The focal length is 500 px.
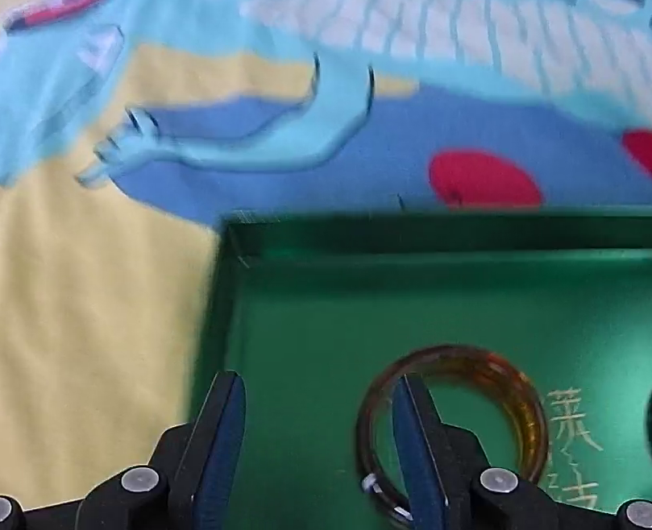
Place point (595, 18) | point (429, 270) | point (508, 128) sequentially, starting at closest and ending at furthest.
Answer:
point (429, 270) < point (508, 128) < point (595, 18)

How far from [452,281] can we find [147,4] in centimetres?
48.0

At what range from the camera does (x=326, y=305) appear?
8.87 inches

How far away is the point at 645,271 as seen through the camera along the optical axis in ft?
0.730

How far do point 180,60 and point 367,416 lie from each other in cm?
33.9

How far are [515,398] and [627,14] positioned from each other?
48.1cm

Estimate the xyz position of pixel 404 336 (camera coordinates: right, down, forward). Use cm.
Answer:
(3.4, 3.1, 21.4)

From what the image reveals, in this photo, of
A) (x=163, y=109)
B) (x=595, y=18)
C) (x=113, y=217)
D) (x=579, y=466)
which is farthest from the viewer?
(x=595, y=18)

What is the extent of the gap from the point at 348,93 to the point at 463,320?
0.608ft

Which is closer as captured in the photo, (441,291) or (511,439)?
(511,439)

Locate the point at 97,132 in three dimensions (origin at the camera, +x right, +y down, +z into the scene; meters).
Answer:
(-0.166, -0.096, 0.326)

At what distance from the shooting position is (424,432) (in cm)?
9.1

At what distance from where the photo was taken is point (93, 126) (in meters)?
0.332

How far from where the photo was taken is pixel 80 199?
282 mm

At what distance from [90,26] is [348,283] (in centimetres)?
46.6

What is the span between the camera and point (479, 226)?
0.222m

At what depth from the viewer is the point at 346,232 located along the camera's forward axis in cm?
22.7

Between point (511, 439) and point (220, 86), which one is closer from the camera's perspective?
point (511, 439)

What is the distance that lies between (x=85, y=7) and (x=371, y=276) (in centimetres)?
56.2

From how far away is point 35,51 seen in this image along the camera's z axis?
1.492 ft

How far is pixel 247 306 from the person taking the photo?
0.226 meters

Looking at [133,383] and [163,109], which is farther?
[163,109]

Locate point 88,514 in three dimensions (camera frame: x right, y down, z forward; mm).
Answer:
(-36, 38, 63)
